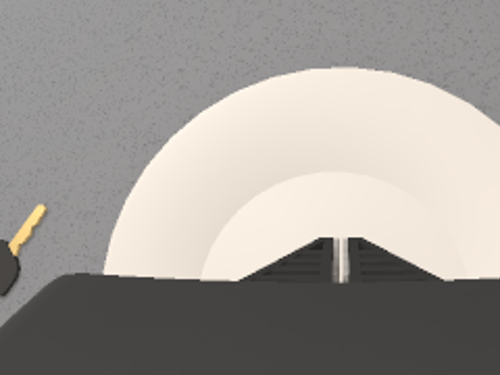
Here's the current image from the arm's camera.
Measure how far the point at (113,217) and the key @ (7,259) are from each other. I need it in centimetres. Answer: approx 7.6 cm
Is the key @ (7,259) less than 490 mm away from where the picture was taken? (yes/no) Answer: Yes.
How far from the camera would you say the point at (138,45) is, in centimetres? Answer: Around 24.3 cm.
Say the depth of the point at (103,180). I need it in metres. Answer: I'd estimate 0.228 m.
